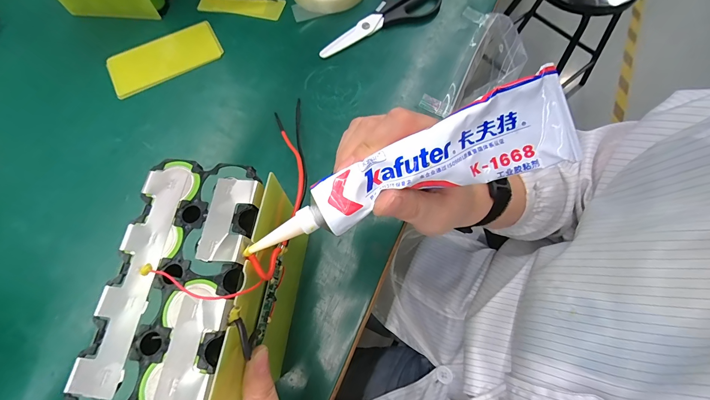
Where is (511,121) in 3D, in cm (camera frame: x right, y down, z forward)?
(8.0, -4.0, 15.9)

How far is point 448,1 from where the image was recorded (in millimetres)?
432

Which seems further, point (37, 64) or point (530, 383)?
point (37, 64)

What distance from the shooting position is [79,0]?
42.0 centimetres

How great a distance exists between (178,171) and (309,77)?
0.250m

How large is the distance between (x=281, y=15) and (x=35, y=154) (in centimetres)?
34.4

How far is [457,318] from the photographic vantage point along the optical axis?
37.7cm

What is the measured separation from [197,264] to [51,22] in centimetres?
52.7

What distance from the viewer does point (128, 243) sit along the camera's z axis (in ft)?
0.577

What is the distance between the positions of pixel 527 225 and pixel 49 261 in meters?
0.492

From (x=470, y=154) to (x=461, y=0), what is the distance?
0.385 m

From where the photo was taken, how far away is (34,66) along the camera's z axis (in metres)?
0.423

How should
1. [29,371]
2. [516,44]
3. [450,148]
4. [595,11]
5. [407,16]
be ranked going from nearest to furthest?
[450,148] → [29,371] → [407,16] → [516,44] → [595,11]

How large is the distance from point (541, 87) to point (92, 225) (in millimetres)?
426

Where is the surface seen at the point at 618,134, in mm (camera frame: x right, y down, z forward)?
(269, -67, 317)

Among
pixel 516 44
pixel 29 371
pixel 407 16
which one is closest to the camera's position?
pixel 29 371

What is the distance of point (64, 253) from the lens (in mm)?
327

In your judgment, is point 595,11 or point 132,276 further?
point 595,11

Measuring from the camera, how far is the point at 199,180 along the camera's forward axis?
190 mm

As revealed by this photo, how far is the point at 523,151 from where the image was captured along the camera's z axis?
16.1 centimetres

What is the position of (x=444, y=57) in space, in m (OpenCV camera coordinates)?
(0.117, -0.184, 0.403)

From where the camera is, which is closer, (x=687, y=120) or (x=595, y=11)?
(x=687, y=120)

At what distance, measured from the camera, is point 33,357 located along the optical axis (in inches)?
11.42
